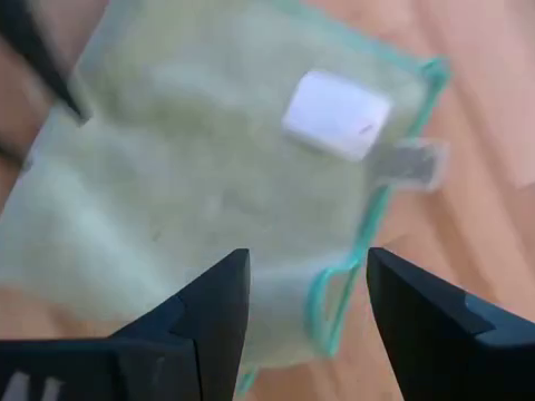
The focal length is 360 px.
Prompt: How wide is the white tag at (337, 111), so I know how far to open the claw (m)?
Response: 0.053

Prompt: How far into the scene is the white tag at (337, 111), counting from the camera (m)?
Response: 0.207

